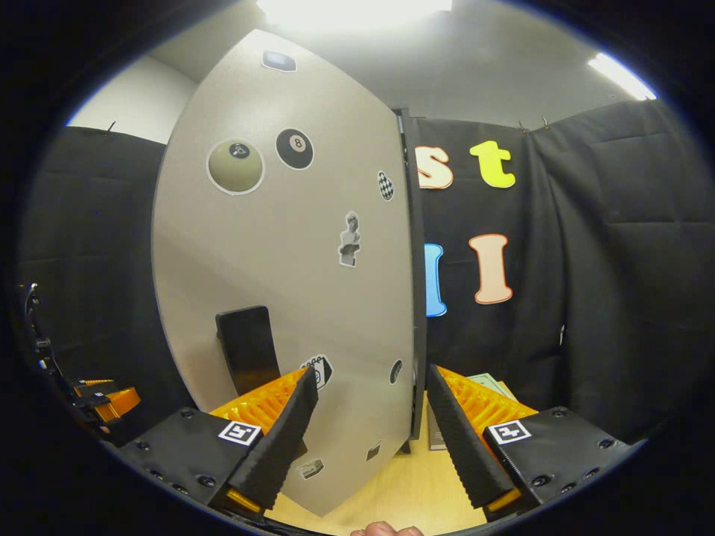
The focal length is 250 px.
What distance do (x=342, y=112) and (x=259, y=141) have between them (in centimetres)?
15.1

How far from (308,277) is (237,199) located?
0.322 ft

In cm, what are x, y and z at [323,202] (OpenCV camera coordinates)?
(-3.4, -7.3, 22.6)

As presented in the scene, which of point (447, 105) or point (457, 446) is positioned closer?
point (457, 446)

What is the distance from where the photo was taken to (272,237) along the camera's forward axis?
179mm

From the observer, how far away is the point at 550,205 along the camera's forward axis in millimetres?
726

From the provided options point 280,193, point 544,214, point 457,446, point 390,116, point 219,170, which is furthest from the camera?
point 544,214

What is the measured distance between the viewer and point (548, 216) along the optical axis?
736 mm

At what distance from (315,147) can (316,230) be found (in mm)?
101

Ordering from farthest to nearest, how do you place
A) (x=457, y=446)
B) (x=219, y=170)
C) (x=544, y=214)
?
(x=544, y=214), (x=219, y=170), (x=457, y=446)

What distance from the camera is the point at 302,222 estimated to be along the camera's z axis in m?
0.205

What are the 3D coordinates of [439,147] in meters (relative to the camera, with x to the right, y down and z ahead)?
(0.349, -0.608, 0.879)

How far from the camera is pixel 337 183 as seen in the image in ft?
0.794

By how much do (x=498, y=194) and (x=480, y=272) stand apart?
40.0 cm

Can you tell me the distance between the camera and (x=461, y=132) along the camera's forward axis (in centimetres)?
88.3

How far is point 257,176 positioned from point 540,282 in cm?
100.4

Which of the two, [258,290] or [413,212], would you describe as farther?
[413,212]

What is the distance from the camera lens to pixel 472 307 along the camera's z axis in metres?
0.822

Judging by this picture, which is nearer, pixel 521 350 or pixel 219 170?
pixel 219 170

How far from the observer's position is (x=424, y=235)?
85.2cm

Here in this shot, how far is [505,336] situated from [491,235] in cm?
47.3

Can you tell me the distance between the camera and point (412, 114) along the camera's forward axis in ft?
2.934

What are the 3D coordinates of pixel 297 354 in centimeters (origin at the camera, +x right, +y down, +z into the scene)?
(-5.3, 8.5, 19.1)
